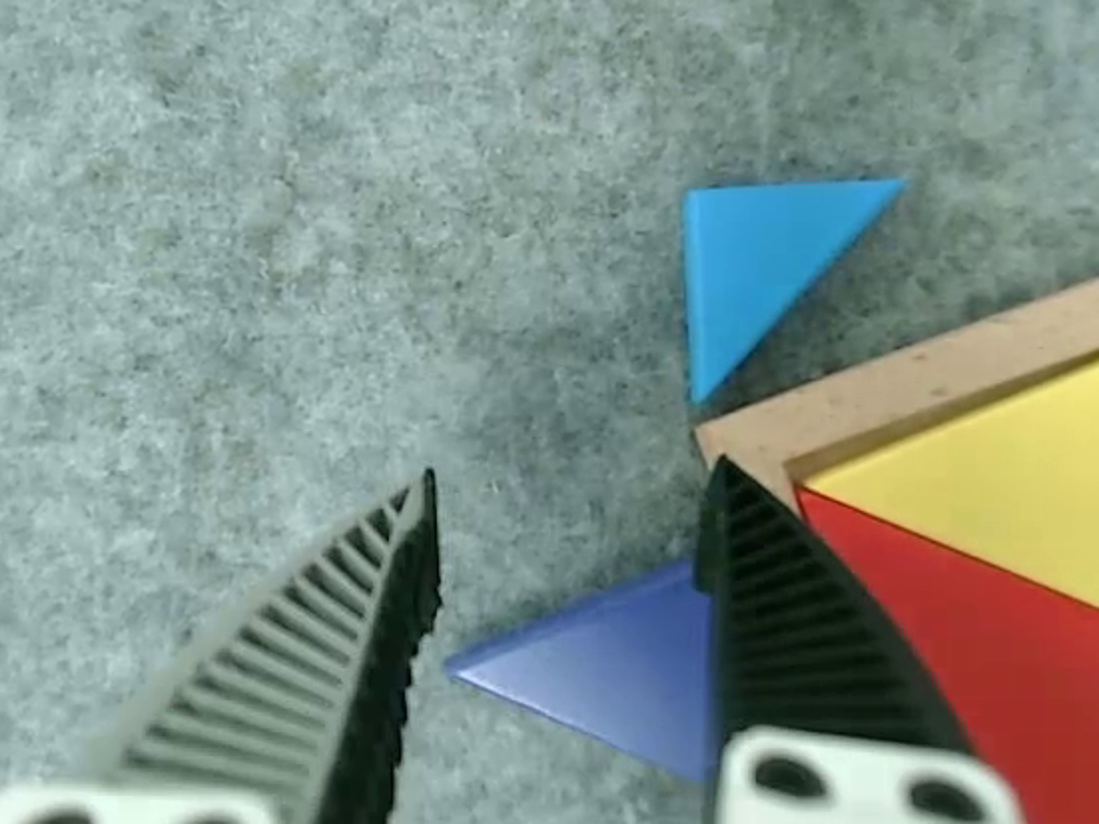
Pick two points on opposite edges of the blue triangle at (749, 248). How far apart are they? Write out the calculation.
Real size ≈ 2.4 cm
Opposite edges: (688, 192), (801, 296)
Apparent size = sqrt((801 - 688)^2 + (296 - 192)^2) = 154 px
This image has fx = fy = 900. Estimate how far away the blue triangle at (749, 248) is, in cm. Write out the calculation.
Depth = focal length * real size / apparent size = 900 * 2.4 / 154 = 14.0 cm
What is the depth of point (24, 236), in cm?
16.8
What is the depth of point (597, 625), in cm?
14.5
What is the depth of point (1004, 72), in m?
0.154
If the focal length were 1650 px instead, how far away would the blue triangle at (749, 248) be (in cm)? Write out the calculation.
Depth = focal length * real size / apparent size = 1650 * 2.4 / 154 = 25.7 cm
